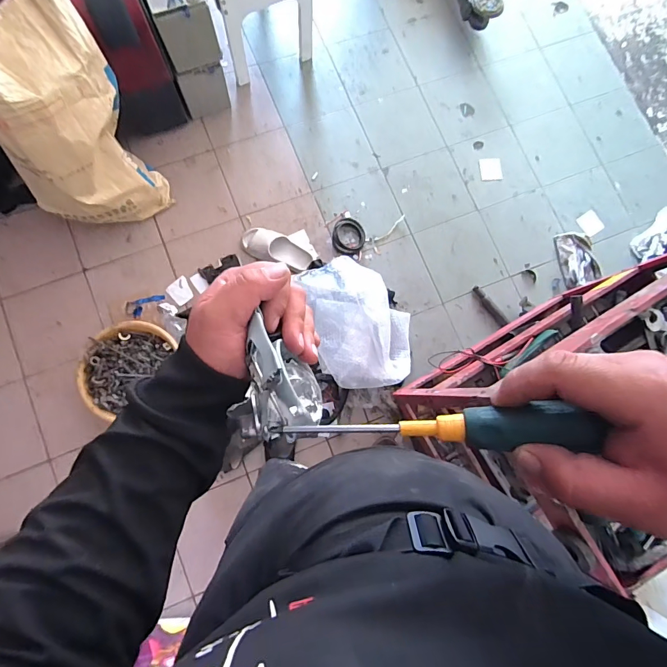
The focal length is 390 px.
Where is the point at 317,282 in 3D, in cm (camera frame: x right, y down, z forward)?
(-5.4, -17.0, 131.3)

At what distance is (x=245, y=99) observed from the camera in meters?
1.572

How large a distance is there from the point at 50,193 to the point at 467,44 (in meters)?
1.734

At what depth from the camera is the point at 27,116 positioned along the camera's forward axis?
98.3 cm

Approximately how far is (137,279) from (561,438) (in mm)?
1495

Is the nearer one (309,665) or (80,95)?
(309,665)

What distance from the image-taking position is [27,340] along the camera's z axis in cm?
137.4

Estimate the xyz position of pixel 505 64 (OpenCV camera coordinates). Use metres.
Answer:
(0.743, -1.162, 1.690)

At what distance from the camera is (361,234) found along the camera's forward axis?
1521mm

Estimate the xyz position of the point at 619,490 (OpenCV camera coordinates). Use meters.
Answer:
(0.148, 0.081, 0.202)

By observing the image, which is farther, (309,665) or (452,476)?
(452,476)

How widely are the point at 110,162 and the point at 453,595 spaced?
1.448m

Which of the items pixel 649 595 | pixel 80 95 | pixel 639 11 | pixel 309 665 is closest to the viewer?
pixel 309 665

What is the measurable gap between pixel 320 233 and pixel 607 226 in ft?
3.870

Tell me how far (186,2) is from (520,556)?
1.524m

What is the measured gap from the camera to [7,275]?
141.3cm

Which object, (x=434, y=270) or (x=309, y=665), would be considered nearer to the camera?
(x=309, y=665)

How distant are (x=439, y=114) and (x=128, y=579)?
184.7cm

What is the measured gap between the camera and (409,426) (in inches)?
10.40

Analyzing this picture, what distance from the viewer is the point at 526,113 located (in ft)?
5.347

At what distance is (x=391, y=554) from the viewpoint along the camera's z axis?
26.3cm

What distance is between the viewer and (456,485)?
0.345 m

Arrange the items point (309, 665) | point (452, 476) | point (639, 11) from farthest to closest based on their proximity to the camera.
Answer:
point (639, 11)
point (452, 476)
point (309, 665)
